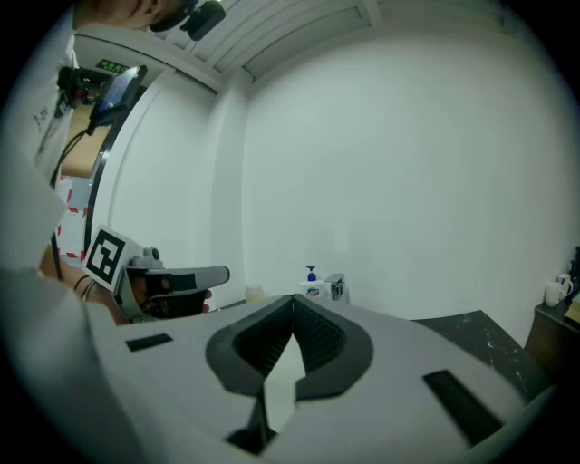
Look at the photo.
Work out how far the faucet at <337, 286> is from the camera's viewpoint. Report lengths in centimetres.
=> Around 40.6 centimetres
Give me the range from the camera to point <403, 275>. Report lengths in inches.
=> Around 14.3 inches
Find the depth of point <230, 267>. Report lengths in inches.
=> Around 27.4 inches
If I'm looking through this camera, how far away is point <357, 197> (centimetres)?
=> Around 46.7 centimetres
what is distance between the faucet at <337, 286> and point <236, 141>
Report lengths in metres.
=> Around 1.007 metres
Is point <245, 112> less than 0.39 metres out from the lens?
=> No
